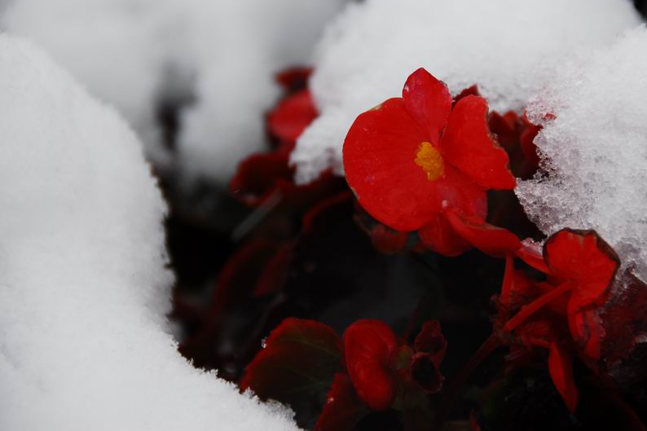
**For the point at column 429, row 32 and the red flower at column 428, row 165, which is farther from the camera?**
The point at column 429, row 32

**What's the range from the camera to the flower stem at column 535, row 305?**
About 0.220 m

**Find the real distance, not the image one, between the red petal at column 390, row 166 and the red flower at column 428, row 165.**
About 0.007 m

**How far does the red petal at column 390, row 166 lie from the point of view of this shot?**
About 0.227 m

